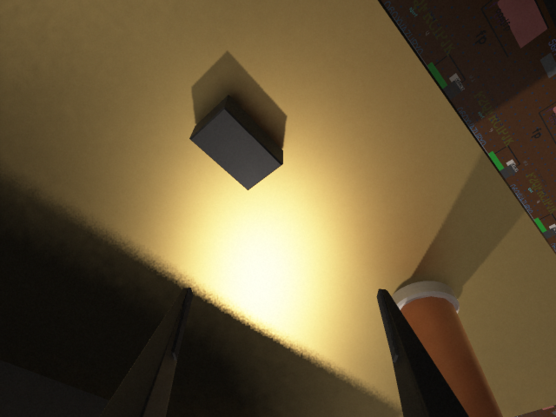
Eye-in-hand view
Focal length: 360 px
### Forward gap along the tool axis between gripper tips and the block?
196 mm in the pointing direction.

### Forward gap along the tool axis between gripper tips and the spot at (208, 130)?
196 mm in the pointing direction.

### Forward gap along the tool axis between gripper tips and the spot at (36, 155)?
225 mm in the pointing direction.

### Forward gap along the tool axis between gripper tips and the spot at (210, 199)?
226 mm in the pointing direction.

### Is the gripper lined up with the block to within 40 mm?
Nope

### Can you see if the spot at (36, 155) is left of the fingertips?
Yep

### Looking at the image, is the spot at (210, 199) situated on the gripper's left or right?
The spot at (210, 199)? left.

